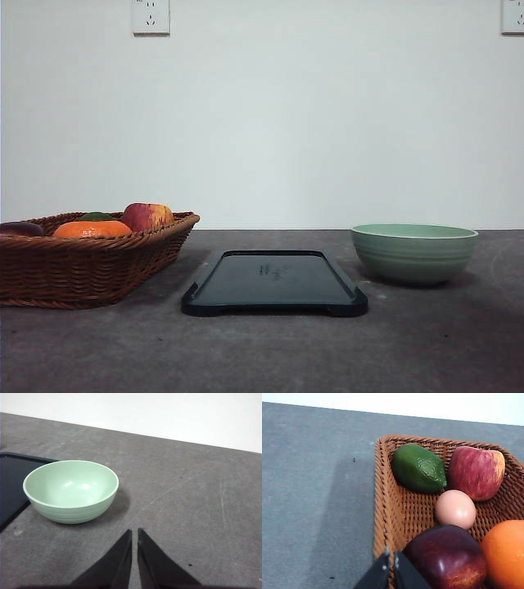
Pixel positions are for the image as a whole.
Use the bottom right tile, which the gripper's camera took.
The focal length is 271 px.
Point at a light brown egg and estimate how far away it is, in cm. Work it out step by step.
Position in the image: (456, 509)
Opposite edges: (436, 504), (476, 513)
Apparent size = sqrt((476 - 436)^2 + (513 - 504)^2) = 41 px
Real size ≈ 4.4 cm
Distance from the camera = focal length * real size / apparent size = 271 * 4.4 / 41 = 29.1 cm
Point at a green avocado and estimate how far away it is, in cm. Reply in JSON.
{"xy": [419, 467], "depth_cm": 34.9}
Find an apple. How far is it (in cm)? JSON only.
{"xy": [476, 472], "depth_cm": 33.4}
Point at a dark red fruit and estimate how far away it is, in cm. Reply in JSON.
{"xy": [446, 560], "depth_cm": 19.8}
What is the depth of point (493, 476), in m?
0.336
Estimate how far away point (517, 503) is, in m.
0.336
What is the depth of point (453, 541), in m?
0.209
